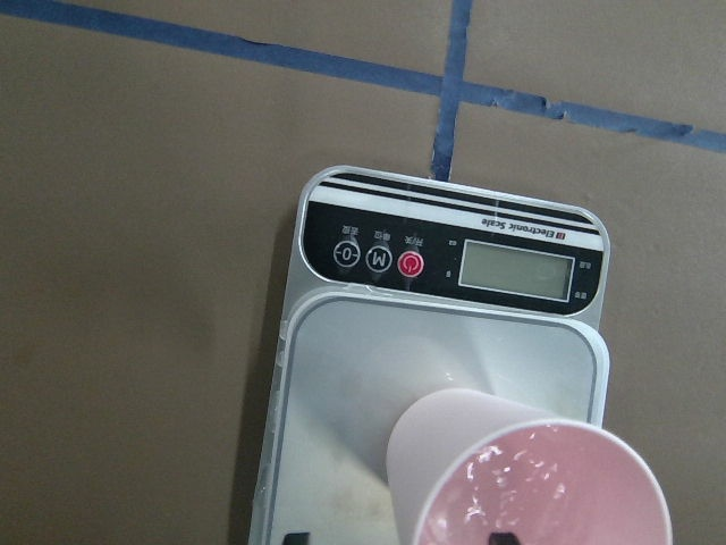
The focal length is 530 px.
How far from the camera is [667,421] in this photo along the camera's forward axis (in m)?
0.28

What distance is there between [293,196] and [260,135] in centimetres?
3.2

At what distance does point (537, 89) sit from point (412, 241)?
105mm

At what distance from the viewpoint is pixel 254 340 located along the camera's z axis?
250 millimetres

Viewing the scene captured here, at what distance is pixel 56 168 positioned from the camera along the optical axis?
236mm

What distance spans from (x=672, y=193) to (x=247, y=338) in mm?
230

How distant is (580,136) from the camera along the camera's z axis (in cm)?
26.8

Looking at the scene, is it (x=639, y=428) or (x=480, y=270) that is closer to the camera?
(x=480, y=270)

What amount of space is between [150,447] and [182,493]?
0.086 ft

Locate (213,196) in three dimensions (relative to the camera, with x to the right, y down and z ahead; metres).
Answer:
(-0.070, -0.037, 0.245)

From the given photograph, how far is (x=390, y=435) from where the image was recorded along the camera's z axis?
0.734 feet

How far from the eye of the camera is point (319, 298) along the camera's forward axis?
0.715 feet

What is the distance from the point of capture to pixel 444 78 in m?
0.26

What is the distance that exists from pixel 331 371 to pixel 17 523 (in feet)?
0.53

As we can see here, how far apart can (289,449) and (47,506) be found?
0.395 ft

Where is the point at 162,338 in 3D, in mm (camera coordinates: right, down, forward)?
(-93, 29, 244)

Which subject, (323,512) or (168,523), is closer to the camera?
(323,512)

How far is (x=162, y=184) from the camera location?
242 mm

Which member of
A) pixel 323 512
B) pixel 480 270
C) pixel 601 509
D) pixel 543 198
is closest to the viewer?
pixel 601 509

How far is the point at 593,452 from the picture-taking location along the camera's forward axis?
0.17m

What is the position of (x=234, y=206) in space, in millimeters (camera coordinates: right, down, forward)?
(-60, -32, 247)

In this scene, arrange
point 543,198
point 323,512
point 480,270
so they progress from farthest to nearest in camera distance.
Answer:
point 543,198
point 480,270
point 323,512
